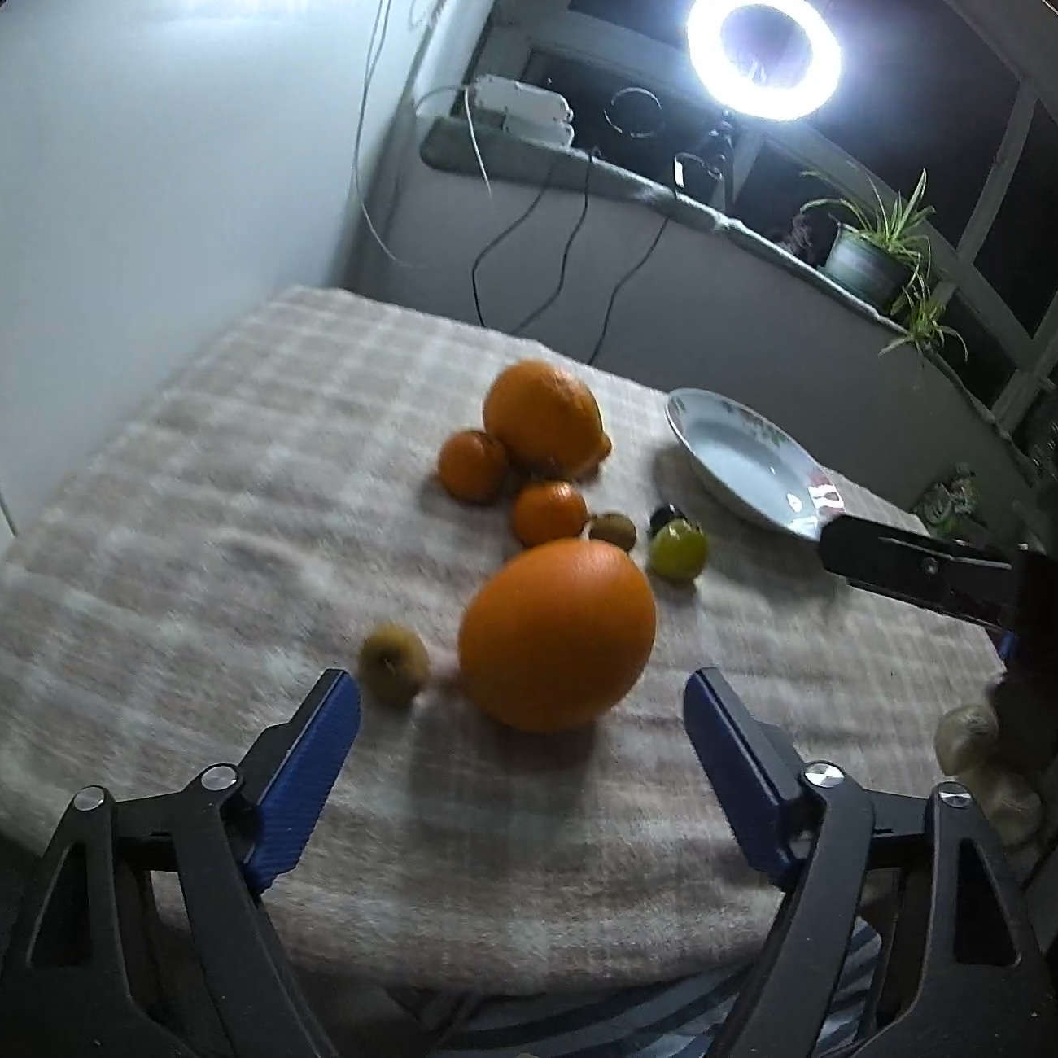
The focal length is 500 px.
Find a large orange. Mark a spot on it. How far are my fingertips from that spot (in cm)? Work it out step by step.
Where the fingertips would meet: pixel (523, 671), depth ≈ 13.1 cm
Large orange: pixel (557, 637), depth ≈ 15.7 cm
Forward = object depth − fingertip depth = 15.7 − 13.1 = 2.6 cm
Right of the fingertips ≈ 1.1 cm
Down from the fingertips ≈ -0.4 cm
Total distance = √(forward² + right² + down²) = √(2.6² + 1.1² + (-0.4)²) = 2.9 cm
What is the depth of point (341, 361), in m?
0.326
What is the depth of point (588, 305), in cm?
66.2
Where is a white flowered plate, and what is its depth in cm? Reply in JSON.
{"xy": [757, 472], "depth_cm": 40.1}
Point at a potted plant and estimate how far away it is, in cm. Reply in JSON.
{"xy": [879, 251], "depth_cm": 57.3}
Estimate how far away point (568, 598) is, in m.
0.161
